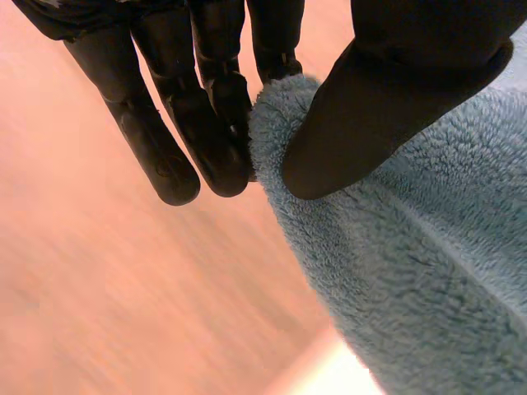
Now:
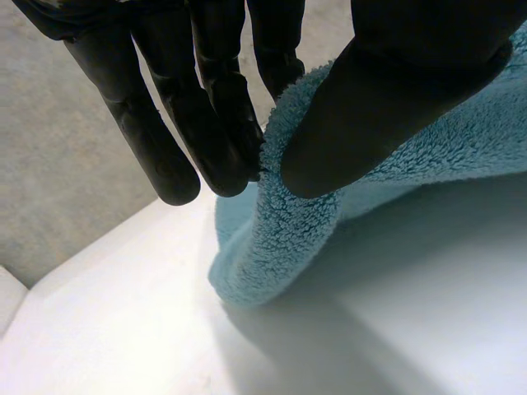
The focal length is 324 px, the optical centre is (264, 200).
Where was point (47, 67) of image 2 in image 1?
[25, 304]
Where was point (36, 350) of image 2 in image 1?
out of view
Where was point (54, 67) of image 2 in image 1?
[35, 302]
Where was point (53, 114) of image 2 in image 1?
[23, 365]
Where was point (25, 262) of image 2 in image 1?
out of view
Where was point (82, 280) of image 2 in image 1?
out of view
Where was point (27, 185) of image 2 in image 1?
out of view
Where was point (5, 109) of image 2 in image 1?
out of view
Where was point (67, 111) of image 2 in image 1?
[43, 356]
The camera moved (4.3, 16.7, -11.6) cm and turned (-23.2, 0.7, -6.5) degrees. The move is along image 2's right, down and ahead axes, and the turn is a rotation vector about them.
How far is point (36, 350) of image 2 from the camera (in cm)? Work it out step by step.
In image 1: out of view, so can't triangulate
Depth by eye ≈ 41.6 cm
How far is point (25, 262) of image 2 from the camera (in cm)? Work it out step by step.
In image 1: out of view, so can't triangulate
Depth by eye ≈ 68.1 cm
